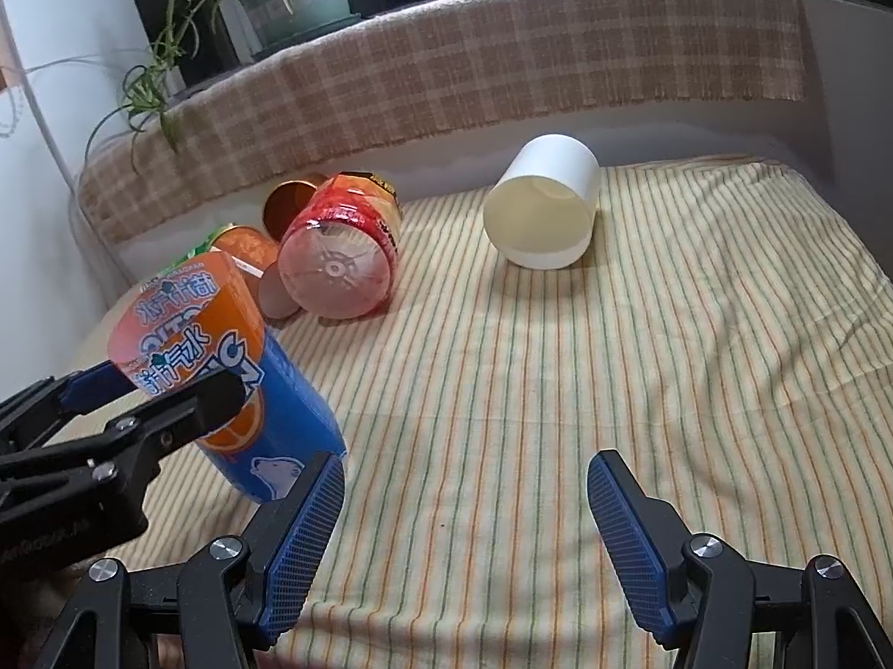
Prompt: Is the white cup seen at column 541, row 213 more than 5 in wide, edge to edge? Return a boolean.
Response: false

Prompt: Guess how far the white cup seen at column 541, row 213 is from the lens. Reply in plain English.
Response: The z-distance from the camera to the white cup seen at column 541, row 213 is 0.28 m.

